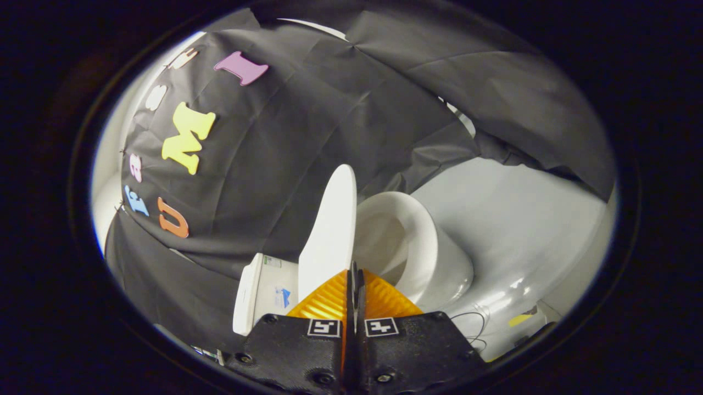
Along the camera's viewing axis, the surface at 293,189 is 0.972 meters out.
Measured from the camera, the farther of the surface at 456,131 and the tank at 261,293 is the surface at 456,131.
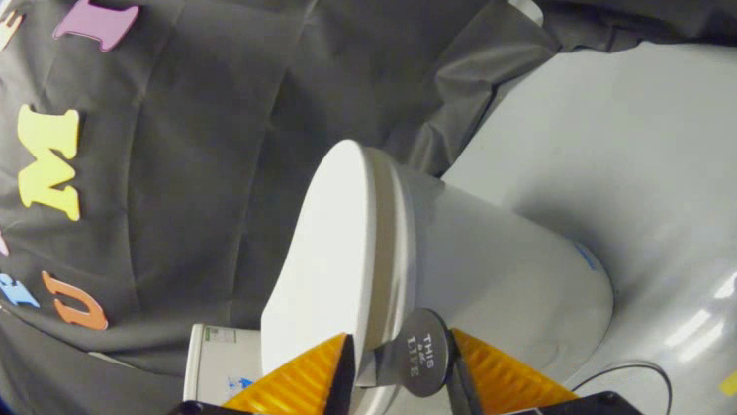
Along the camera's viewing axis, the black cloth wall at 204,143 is 0.846 meters out.
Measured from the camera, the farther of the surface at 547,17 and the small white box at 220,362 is the surface at 547,17.
